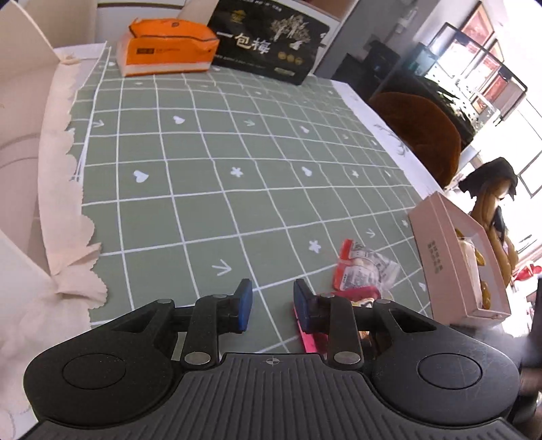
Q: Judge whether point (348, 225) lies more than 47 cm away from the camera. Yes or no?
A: No
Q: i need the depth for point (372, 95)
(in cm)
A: Approx. 198.0 cm
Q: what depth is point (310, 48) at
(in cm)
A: Approx. 44.1 cm
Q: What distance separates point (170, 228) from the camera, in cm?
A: Approx. 19.6 cm
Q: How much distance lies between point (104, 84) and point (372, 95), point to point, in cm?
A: Approx. 230.0 cm
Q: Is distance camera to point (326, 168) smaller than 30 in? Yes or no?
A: Yes
